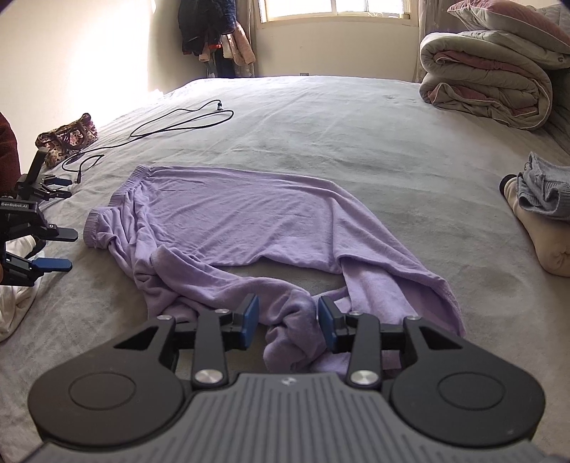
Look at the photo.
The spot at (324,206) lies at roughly twelve inches from the camera.
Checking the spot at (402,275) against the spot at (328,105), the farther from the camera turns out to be the spot at (328,105).
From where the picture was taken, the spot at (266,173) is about fifteen inches away.
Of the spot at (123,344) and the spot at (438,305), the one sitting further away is the spot at (438,305).
